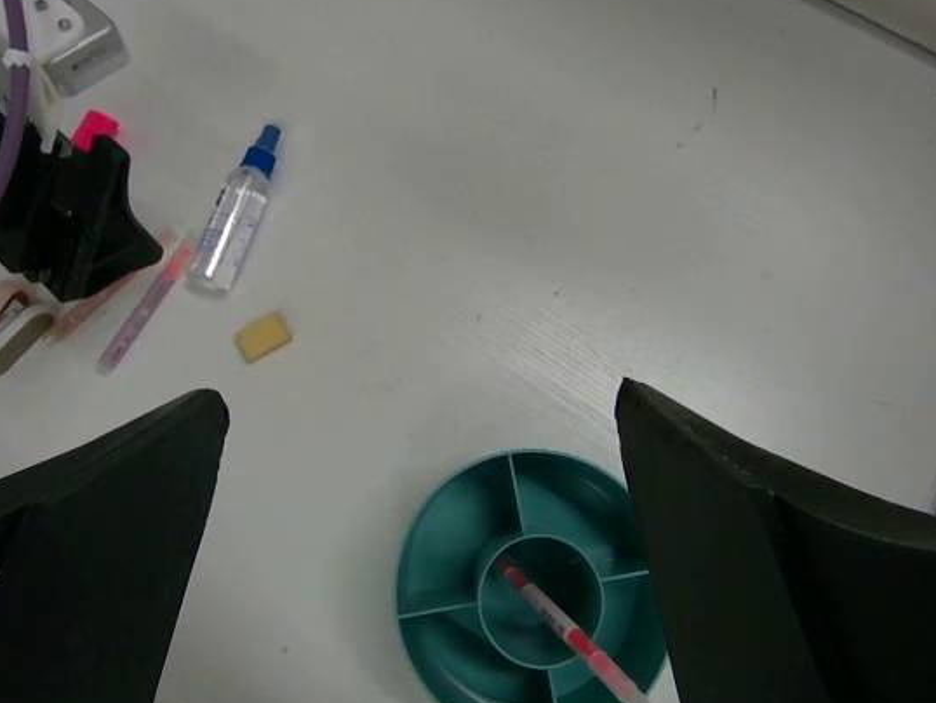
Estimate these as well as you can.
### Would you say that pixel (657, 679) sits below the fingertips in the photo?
Yes.

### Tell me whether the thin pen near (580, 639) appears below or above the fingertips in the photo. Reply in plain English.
The thin pen near (580, 639) appears below the fingertips in the photo.

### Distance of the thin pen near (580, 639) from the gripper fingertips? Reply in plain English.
The gap from the gripper tips to the thin pen near (580, 639) is around 0.230 m.

